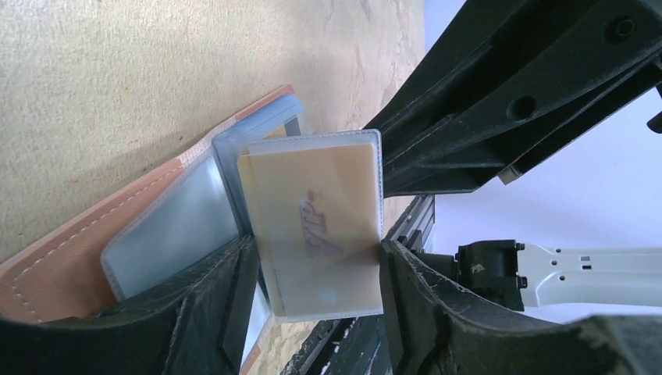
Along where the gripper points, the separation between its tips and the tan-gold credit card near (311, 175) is 7 millimeters.
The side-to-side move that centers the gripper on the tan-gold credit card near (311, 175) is 2 millimeters left.
